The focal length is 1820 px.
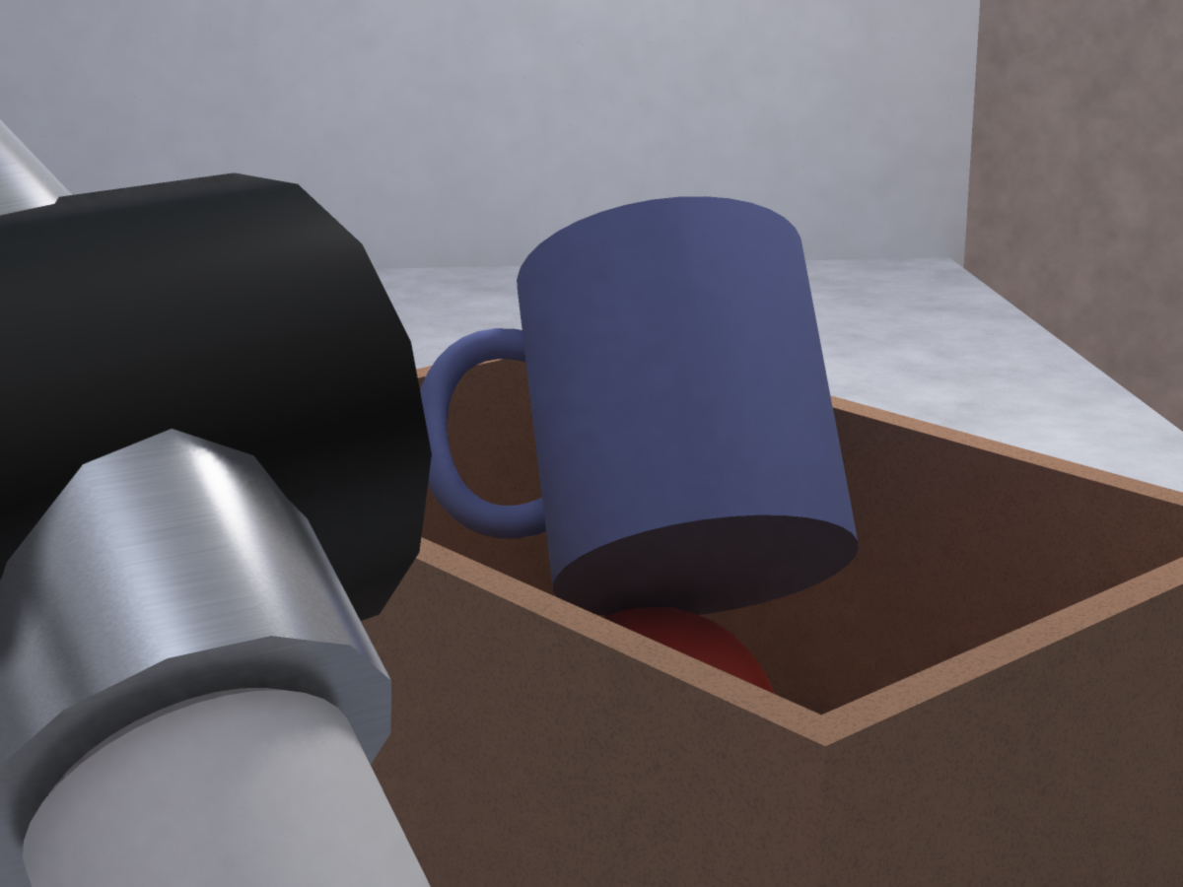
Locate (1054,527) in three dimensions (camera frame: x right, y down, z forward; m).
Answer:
(0.142, 0.026, 0.558)

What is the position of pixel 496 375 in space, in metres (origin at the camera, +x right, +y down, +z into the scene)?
(-0.035, -0.026, 0.678)

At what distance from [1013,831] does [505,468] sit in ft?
0.982

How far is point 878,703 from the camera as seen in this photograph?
1.311 feet

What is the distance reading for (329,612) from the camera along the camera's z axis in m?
0.274

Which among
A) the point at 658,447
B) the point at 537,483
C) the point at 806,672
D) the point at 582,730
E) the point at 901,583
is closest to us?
the point at 582,730

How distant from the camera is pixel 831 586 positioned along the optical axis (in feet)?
2.086

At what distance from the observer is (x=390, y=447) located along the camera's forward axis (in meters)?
0.312

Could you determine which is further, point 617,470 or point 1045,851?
point 617,470

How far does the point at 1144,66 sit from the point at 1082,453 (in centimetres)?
197.4

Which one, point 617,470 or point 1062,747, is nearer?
point 1062,747

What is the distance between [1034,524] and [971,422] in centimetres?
45.6

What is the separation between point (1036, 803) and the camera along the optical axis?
442 mm

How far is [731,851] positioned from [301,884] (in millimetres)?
185

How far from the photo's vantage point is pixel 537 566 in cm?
71.5

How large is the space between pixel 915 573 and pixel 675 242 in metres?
0.152

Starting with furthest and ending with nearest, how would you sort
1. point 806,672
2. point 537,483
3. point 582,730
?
1. point 537,483
2. point 806,672
3. point 582,730

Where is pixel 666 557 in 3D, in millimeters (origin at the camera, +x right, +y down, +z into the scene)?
(22, 33, 522)

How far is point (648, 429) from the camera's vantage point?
0.509 metres

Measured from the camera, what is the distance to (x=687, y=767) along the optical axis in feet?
1.364

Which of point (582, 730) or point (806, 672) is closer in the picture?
point (582, 730)

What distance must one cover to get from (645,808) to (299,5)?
3.347 feet

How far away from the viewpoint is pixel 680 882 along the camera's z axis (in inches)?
16.78
